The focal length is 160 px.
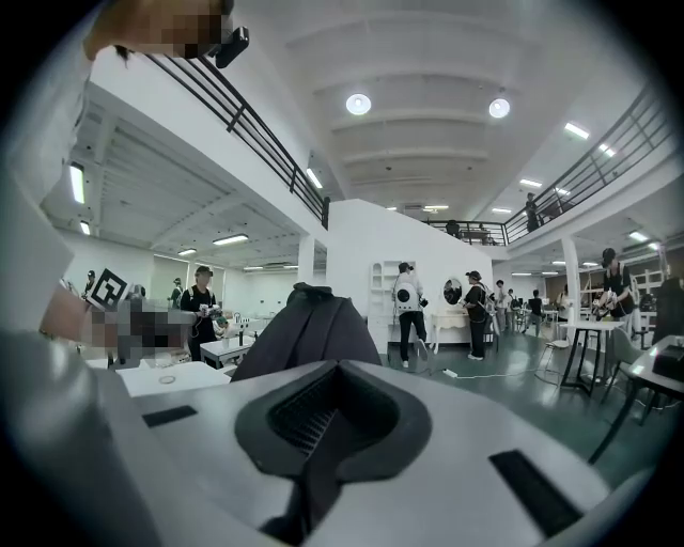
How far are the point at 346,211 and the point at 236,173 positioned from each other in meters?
2.731

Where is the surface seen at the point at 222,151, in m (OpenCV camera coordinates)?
(-1.303, -1.335, 1.259)

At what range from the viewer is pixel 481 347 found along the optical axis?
2.394m

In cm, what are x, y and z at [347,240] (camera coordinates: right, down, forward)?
(12.4, -77.2, 374.9)

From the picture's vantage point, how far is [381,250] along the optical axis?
3.594m

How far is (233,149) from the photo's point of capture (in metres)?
1.402

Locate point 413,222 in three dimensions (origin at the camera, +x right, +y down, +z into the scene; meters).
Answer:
(1.685, -1.220, 3.588)

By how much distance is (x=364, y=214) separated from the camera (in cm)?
378.4

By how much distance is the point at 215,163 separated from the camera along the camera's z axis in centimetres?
123.4

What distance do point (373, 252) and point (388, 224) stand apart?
2.568 feet

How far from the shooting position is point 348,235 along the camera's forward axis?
3764 mm

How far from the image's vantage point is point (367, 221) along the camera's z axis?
12.294ft

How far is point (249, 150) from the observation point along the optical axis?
65.45 inches

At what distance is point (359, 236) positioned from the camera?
371.9cm
